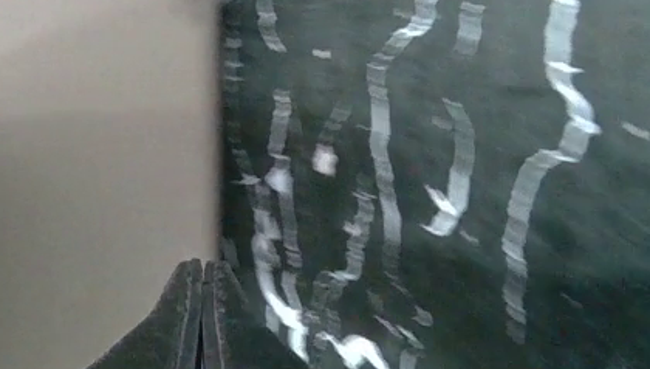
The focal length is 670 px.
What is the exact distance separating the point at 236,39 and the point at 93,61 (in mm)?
49

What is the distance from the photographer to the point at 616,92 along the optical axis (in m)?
0.111

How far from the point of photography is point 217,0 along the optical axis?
0.188 meters

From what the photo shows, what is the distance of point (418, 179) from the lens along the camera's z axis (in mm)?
146

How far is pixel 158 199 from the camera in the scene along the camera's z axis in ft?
0.581

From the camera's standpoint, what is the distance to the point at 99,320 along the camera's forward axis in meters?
0.169

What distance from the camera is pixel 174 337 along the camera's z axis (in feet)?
0.307

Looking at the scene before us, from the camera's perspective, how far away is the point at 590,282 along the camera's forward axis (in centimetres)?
12.0

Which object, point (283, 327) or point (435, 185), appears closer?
point (435, 185)

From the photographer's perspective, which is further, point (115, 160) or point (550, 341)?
point (115, 160)

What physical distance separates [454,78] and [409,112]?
1.4 cm

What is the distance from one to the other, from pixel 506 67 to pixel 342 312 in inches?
2.99

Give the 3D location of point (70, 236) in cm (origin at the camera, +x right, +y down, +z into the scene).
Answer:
(-6.3, 1.3, 16.0)

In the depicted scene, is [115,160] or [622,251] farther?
[115,160]

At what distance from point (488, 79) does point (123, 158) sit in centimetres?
9.0

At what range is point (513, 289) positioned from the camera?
132mm

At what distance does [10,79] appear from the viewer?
0.469ft

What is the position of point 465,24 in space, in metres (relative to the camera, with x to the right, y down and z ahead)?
(0.025, -0.030, 0.131)

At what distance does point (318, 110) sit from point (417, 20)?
0.126ft

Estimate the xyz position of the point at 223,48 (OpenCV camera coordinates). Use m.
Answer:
(-0.031, -0.041, 0.199)

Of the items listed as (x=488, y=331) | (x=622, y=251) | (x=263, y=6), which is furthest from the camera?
(x=263, y=6)

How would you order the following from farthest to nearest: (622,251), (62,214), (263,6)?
(263,6), (62,214), (622,251)
